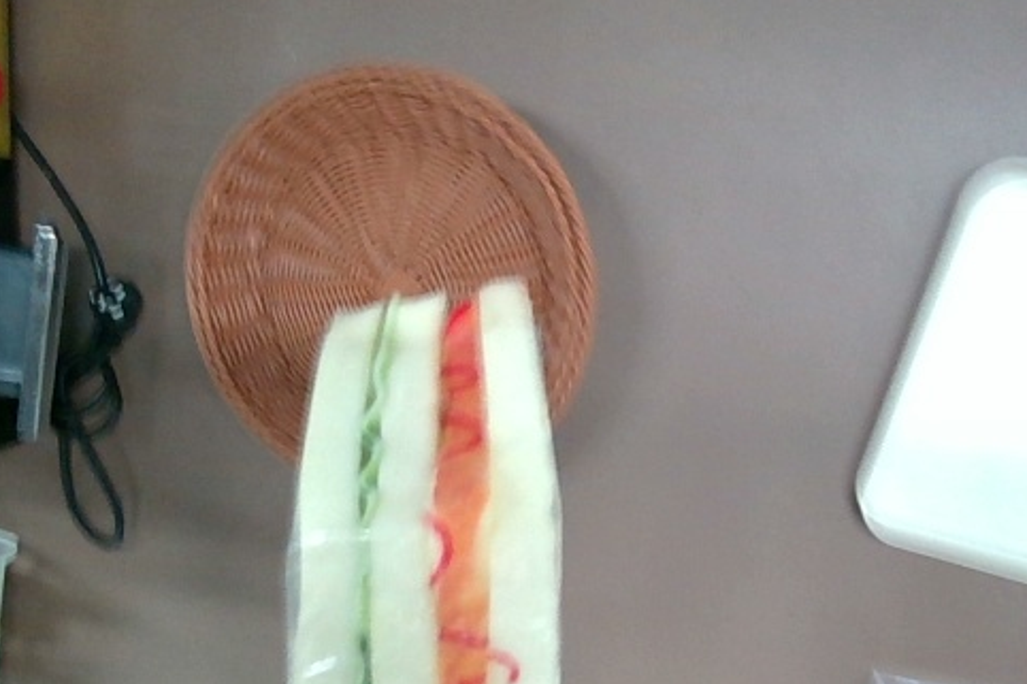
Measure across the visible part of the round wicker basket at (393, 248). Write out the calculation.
Real span ≈ 28.6 cm
Edges: (187, 283), (585, 223)
Span in pixels = sqrt((585 - 187)^2 + (283 - 223)^2) = 402 px
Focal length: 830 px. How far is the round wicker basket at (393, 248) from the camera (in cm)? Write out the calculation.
Depth = focal length * real span / span in pixels = 830 * 28.6 / 402 = 59.0 cm
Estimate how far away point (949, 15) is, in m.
0.526
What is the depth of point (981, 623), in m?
0.621
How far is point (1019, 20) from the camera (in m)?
0.521
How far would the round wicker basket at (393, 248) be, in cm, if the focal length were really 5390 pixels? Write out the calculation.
Depth = focal length * real span / span in pixels = 5390 * 28.6 / 402 = 383.5 cm
